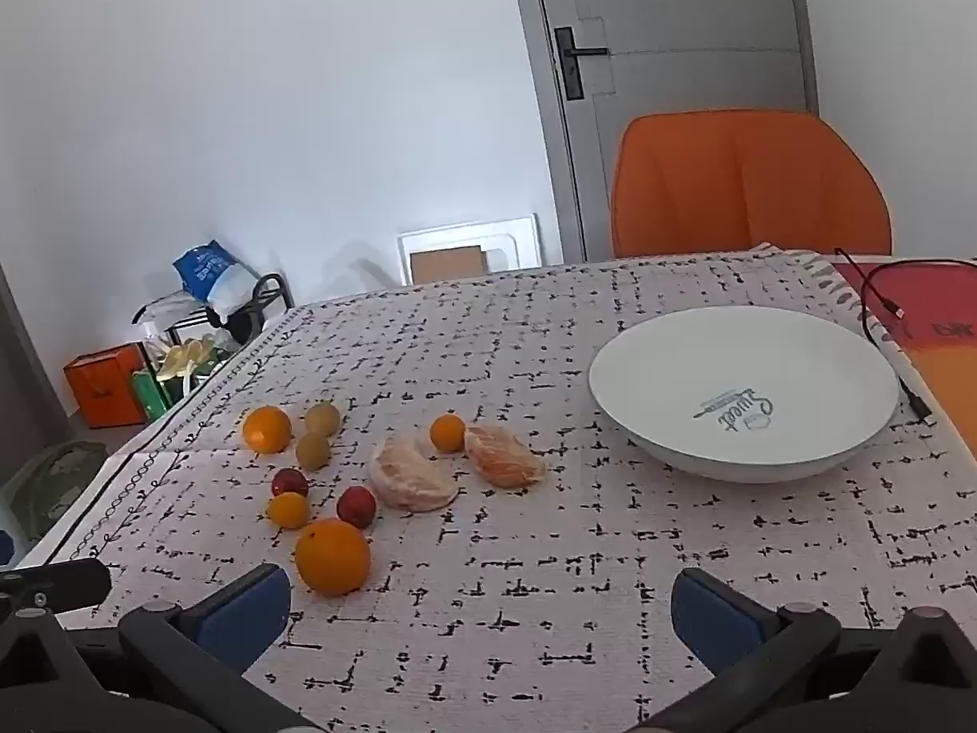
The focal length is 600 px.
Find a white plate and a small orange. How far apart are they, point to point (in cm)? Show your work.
White plate: pixel (751, 395), depth ≈ 38.1 cm
Small orange: pixel (333, 554), depth ≈ 29.6 cm
Difference across the image ≈ 27.6 cm
Depth difference = 38.1 - 29.6 = 8.5 cm
Straight-line distance = sqrt(difference across the image^2 + depth difference^2) = sqrt(27.6^2 + 8.5^2) = 28.9 cm
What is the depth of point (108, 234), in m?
2.048
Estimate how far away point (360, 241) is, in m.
1.959
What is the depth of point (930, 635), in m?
0.065
